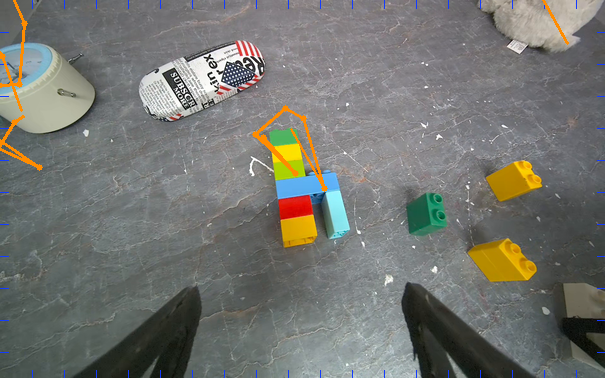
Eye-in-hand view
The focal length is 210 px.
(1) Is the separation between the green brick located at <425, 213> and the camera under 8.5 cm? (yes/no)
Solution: no
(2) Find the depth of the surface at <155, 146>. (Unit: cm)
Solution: It's roughly 25.3 cm from the lens.
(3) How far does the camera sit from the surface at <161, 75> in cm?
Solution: 24.9 cm from the camera.
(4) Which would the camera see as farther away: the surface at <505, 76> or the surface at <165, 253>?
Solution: The surface at <505, 76>, it's more distant.
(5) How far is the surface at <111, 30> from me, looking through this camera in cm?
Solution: 33.3 cm, roughly.
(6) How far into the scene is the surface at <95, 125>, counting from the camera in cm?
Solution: The depth is 25.9 cm.
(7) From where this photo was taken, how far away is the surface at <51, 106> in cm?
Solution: 22.9 cm or so.
